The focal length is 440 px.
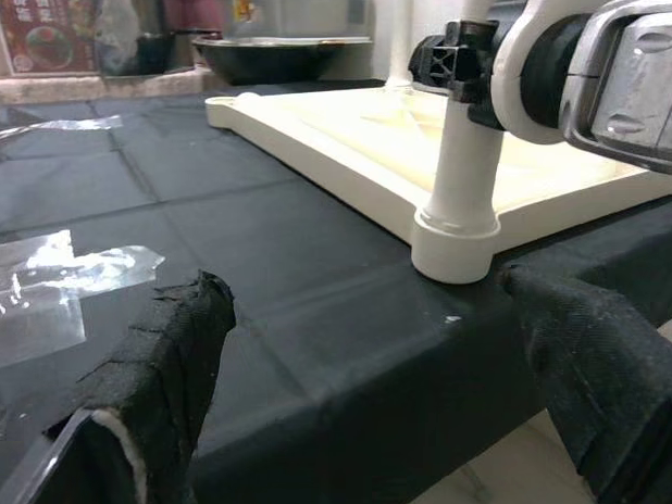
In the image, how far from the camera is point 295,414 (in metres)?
0.21

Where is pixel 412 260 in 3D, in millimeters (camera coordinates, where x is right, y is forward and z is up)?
(55, 316, -6)

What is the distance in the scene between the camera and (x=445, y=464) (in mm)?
269

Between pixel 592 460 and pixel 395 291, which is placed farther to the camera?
pixel 395 291

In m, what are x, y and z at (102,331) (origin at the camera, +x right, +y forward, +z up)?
(-0.132, 0.250, -0.045)

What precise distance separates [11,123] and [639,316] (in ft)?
2.67

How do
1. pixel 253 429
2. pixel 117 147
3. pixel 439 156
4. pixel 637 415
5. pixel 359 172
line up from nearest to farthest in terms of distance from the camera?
1. pixel 637 415
2. pixel 253 429
3. pixel 439 156
4. pixel 359 172
5. pixel 117 147

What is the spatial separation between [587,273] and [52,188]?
18.81 inches

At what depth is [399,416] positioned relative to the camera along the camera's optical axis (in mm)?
236

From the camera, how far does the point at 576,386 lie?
75 millimetres

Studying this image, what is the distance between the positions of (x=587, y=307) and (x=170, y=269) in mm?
280

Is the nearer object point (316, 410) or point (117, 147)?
point (316, 410)

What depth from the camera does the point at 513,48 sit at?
0.19 metres

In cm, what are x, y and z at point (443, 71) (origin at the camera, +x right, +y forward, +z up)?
(5.7, 23.3, 9.7)

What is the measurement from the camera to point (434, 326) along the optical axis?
259mm

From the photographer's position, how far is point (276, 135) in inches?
20.09

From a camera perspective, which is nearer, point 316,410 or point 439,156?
point 316,410

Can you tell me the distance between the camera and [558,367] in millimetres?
81

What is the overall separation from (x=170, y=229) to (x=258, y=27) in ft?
2.65

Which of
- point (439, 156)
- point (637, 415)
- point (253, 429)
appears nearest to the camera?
point (637, 415)

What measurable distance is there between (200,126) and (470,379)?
0.55m

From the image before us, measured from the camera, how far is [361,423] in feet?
0.73

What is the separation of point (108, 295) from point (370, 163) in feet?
0.79
